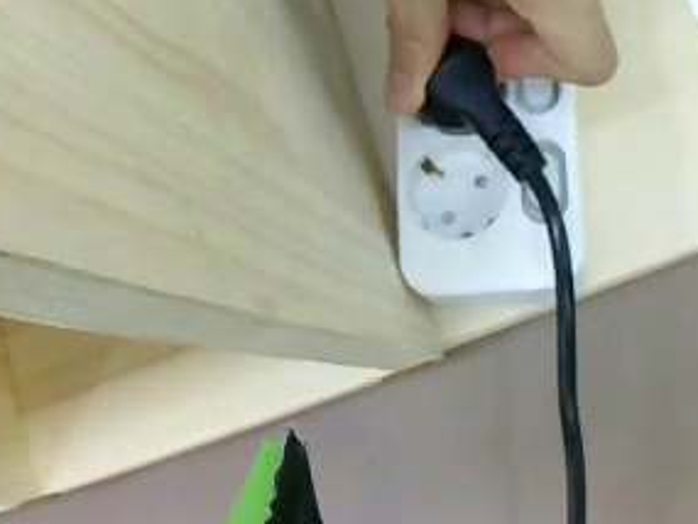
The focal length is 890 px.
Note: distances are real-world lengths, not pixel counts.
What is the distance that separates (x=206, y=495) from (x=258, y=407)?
10.4cm

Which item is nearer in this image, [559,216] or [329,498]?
[559,216]

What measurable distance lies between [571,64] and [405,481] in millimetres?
228

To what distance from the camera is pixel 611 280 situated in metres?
0.343

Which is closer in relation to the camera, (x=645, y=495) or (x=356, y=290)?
(x=356, y=290)

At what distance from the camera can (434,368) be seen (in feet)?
1.357

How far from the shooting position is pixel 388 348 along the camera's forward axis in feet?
0.950

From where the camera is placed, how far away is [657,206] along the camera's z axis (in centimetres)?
34.1

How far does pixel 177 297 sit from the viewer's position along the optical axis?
153 mm

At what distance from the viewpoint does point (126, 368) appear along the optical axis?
0.385 metres

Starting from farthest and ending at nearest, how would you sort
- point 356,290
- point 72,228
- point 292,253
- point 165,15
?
point 356,290 → point 292,253 → point 165,15 → point 72,228

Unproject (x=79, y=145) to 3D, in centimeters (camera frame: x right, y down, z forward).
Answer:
(-4.4, -1.8, 13.8)

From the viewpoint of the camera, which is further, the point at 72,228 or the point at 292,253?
the point at 292,253

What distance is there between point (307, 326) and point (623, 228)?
0.593 ft

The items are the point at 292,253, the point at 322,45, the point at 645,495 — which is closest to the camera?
the point at 292,253

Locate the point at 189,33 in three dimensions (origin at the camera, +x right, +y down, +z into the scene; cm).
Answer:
(-3.9, -5.3, 20.3)

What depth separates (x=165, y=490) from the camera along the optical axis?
44.8 cm

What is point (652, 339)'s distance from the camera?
0.384 meters

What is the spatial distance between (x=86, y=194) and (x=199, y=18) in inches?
3.67

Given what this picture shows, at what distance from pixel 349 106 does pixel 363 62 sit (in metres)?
0.046

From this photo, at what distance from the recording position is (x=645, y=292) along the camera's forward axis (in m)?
0.388

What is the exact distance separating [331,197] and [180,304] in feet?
0.425

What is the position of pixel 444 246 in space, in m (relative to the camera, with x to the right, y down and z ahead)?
(0.035, -0.006, 0.326)
